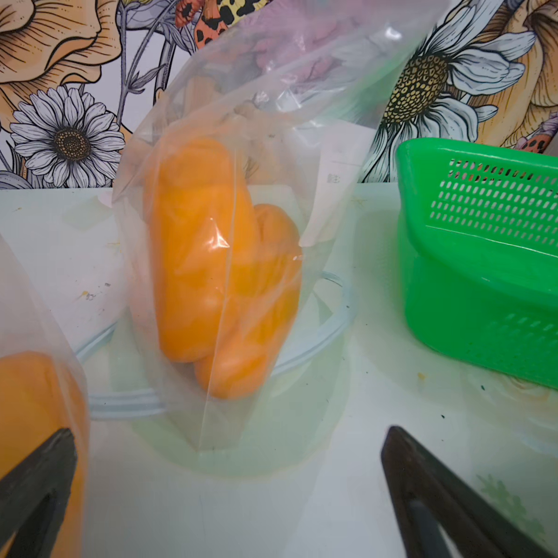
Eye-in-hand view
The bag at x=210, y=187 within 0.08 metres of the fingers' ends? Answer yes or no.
no
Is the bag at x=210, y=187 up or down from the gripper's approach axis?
up
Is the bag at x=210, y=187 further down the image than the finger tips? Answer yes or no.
no
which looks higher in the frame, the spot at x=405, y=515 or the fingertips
the fingertips
